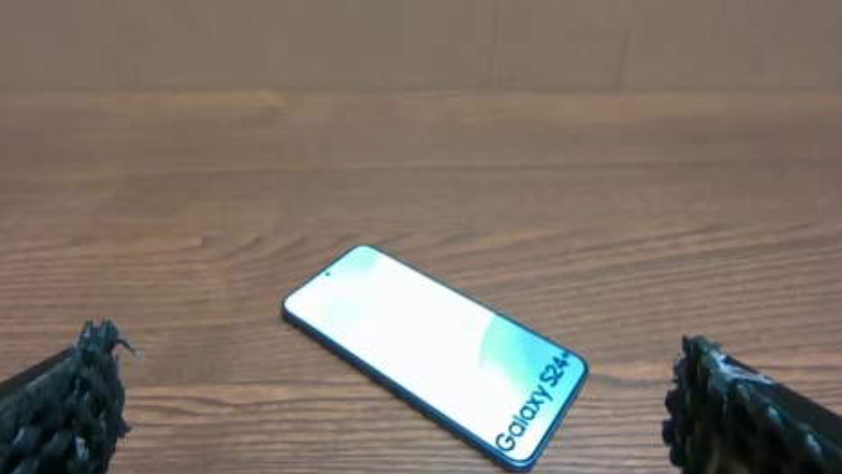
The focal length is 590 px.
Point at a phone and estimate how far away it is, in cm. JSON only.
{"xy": [473, 370], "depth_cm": 29.5}
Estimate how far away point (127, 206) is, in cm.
42.1
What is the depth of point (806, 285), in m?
0.372
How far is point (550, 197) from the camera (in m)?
0.454
